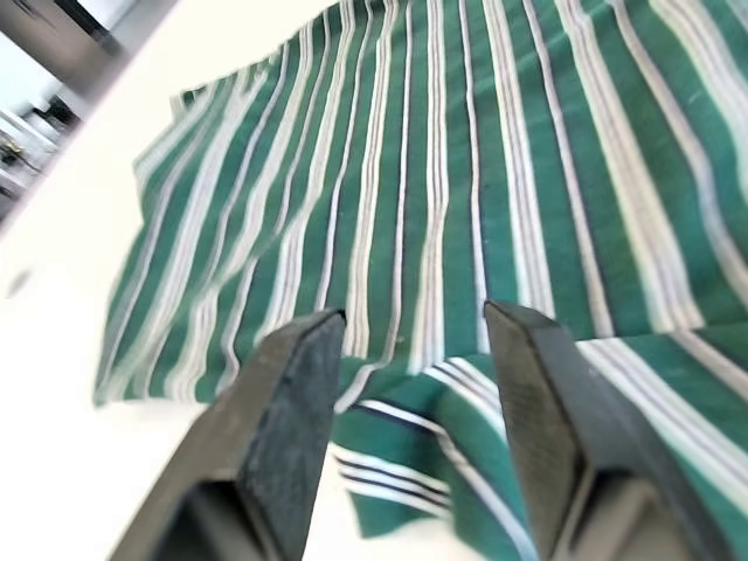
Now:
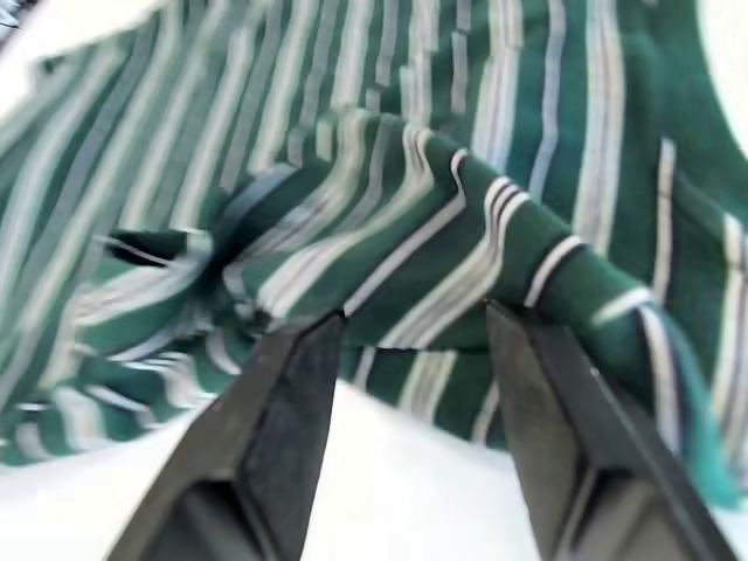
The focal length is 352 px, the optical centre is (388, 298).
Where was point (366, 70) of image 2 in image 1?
[383, 197]
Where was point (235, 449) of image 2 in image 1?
on the gripper
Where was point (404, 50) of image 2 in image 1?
[417, 175]
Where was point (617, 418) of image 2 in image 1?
on the gripper
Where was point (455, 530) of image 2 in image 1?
out of view
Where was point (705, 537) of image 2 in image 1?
on the gripper
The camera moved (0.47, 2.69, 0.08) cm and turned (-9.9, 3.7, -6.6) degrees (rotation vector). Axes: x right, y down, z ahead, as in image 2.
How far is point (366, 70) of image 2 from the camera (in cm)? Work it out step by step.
Match in image 1: (383, 197)
Lens distortion: small
Without the rotation = (383, 197) rotated by (9.9, -3.7, 6.6) degrees = (375, 126)
Parallax in y = 126 − 70 = 56 px
Pixels from centre = 126 − 298 = -172 px
Depth = (focal length × move down − pixels from centre × move ahead) ÷ parallax = (352 × 2.69 − (-172) × 0.08) ÷ 56 = (946.88 − (-13.76)) ÷ 56 = 960.64 ÷ 56 = 17.2 cm
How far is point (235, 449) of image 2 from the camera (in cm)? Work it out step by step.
Match in image 1: it moves with the camera, so can't triangulate
Depth by eye ≈ 5.3 cm
